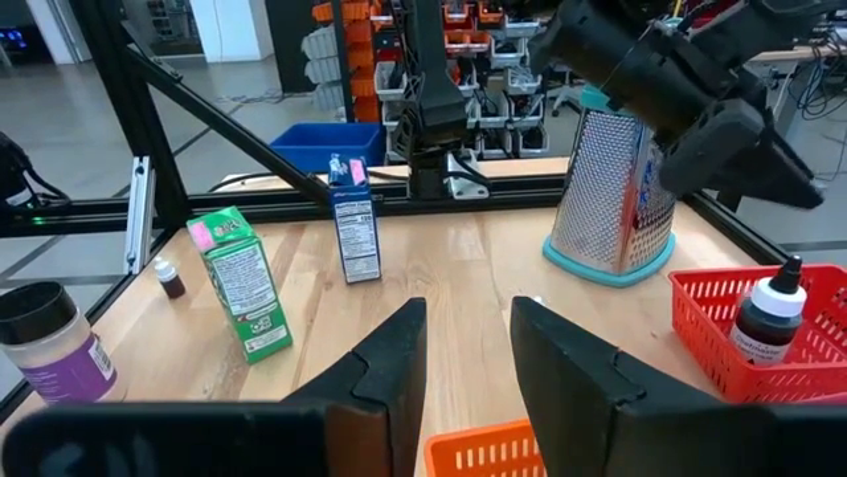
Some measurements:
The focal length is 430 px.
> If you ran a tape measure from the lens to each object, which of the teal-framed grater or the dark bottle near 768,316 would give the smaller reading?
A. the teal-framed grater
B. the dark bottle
B. the dark bottle
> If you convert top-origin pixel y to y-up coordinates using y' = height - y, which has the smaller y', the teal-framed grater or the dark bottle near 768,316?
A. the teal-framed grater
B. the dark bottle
B. the dark bottle
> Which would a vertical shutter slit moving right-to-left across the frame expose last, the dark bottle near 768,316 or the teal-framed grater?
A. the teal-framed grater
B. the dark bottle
A. the teal-framed grater
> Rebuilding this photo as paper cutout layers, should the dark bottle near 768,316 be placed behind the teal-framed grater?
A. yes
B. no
B. no
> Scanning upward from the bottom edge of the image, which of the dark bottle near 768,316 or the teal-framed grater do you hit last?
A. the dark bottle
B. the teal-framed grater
B. the teal-framed grater
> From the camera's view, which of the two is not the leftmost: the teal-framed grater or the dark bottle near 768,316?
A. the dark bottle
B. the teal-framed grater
A. the dark bottle
